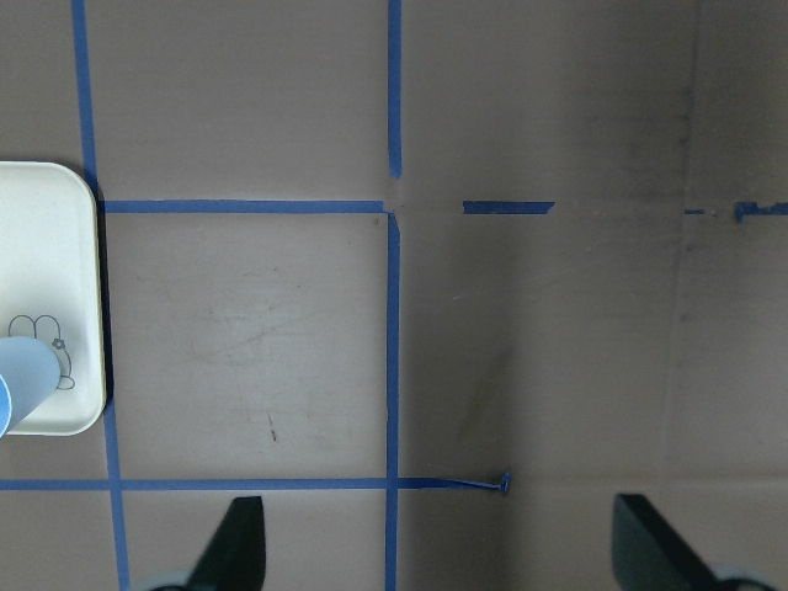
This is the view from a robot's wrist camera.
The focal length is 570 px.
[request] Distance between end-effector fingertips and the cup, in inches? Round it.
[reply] 16
